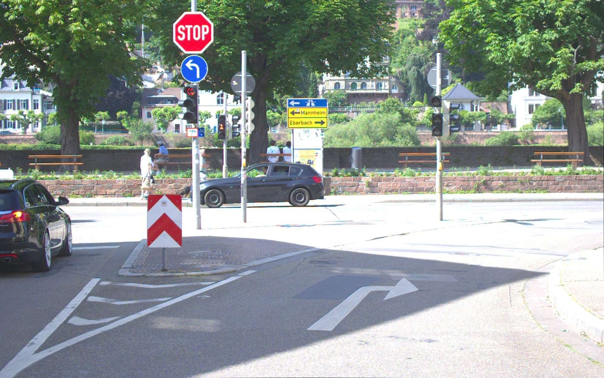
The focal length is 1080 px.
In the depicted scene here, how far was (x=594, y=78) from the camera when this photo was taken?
4747 cm

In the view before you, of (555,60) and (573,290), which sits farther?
(555,60)

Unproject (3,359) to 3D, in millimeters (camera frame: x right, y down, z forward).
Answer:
(-2436, 1426, 8872)

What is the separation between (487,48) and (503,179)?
28.4 ft

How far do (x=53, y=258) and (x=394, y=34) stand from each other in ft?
92.7

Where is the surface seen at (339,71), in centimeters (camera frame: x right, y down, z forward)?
(157, -448, 4299)

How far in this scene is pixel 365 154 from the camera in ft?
137

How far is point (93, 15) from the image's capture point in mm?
41879

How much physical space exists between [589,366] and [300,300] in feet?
15.7

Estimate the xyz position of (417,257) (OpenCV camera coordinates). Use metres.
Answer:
(1.98, 1.22, 18.24)

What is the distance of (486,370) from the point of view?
8524mm

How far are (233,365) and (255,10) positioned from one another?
1317 inches

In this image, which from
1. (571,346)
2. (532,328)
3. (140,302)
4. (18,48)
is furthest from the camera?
(18,48)

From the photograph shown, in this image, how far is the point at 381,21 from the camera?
140 feet

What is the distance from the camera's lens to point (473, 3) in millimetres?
46633

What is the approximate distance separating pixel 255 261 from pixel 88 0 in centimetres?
2382

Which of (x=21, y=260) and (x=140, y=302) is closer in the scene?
(x=140, y=302)

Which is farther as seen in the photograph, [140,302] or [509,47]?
[509,47]

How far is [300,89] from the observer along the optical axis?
47629mm

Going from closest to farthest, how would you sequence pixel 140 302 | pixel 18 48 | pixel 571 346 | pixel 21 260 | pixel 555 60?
pixel 571 346, pixel 140 302, pixel 21 260, pixel 18 48, pixel 555 60

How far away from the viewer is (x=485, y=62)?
167 feet

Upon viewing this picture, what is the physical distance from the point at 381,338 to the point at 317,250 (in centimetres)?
899

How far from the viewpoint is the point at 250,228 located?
927 inches
